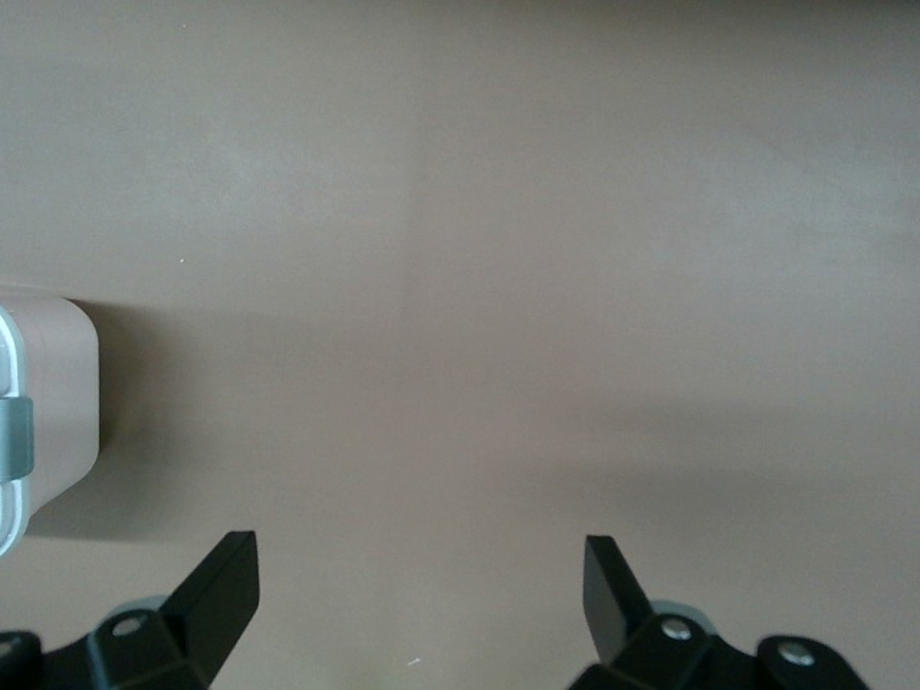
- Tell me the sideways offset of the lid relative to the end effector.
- Left 324 millimetres.
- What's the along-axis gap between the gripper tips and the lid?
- 254 millimetres.
